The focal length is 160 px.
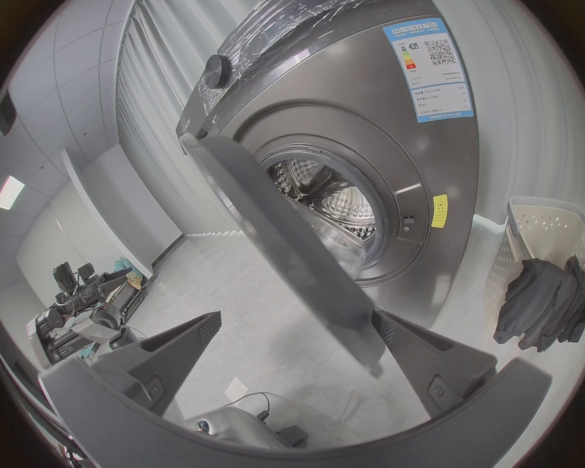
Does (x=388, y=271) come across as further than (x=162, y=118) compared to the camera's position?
No

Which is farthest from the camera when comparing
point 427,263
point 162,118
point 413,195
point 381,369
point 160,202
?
point 160,202

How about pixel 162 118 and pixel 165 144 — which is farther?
pixel 165 144

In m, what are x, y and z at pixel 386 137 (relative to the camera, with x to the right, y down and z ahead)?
(0.114, -0.117, 0.159)

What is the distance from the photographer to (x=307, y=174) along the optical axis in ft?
2.042

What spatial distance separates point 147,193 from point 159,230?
0.818 meters

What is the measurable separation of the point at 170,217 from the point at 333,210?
363.6 centimetres

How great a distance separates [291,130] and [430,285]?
403 millimetres

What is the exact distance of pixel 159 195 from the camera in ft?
7.935

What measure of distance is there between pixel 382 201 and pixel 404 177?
0.053 metres

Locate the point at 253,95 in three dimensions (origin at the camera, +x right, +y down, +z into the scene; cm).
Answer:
(-5.9, -21.0, 19.3)

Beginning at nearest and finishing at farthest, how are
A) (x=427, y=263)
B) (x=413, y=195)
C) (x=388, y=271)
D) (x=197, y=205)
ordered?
1. (x=413, y=195)
2. (x=427, y=263)
3. (x=388, y=271)
4. (x=197, y=205)

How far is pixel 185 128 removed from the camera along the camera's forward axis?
321mm

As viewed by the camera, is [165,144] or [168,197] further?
[168,197]

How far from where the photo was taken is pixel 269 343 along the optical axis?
25.28 inches

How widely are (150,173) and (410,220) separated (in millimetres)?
3248

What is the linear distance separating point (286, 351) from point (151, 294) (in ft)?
7.873

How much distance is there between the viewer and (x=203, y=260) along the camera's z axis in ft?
5.725

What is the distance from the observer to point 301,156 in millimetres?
243

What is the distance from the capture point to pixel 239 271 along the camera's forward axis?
4.039 ft

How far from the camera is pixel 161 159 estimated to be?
1.522m

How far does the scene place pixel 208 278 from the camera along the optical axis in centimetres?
136.5

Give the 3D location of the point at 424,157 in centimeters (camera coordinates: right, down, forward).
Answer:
(15.8, -9.2, 14.7)
